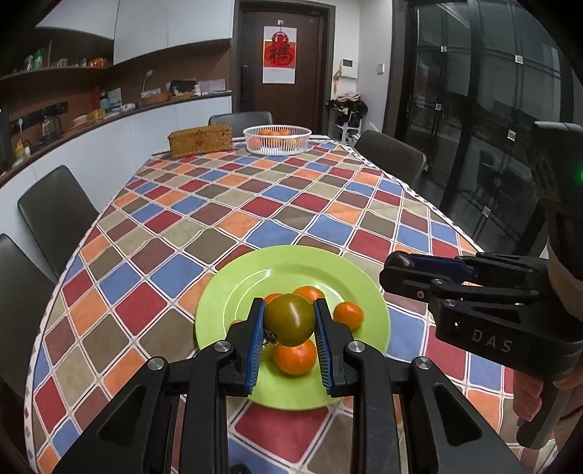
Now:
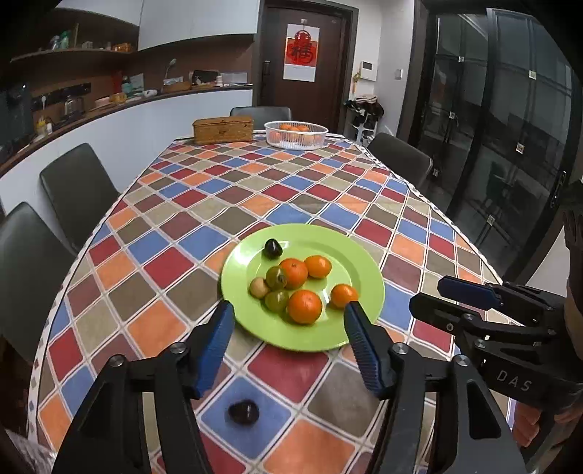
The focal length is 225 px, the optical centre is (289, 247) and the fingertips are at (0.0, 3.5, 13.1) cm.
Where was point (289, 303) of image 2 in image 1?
[276, 351]
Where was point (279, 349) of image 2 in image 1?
[268, 408]
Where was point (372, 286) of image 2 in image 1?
[375, 316]
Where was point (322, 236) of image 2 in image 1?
[311, 259]
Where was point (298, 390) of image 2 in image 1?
[295, 449]
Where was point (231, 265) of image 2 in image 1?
[207, 303]
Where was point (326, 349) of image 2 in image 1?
[325, 405]
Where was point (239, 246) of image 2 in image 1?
[216, 278]
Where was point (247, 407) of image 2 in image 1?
[238, 472]
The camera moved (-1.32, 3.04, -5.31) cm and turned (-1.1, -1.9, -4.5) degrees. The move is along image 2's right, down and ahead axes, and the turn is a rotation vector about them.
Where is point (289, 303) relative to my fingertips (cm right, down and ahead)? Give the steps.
Match in image 1: (276, 351)
Lens distortion: too large to triangulate
Depth ≈ 24.3 cm
Right of the camera ≈ 0.1 cm
Down from the camera ≈ 6.2 cm
From the fingertips = (right, down, depth) - fingertips = (0.1, 6.2, 24.3) - (0.0, 3.5, 13.1) = (0.1, 2.7, 11.2) cm
Would the fingertips close on that exact spot? no
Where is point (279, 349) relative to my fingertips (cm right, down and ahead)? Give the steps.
Match in image 1: (268, 408)
Lens distortion: too large to triangulate
Depth ≈ 23.0 cm
Right of the camera ≈ -1.1 cm
Down from the camera ≈ 11.2 cm
From the fingertips = (right, down, depth) - fingertips = (-1.1, 11.2, 23.0) - (0.0, 3.5, 13.1) = (-1.1, 7.7, 9.9) cm
Would the fingertips close on that exact spot? no
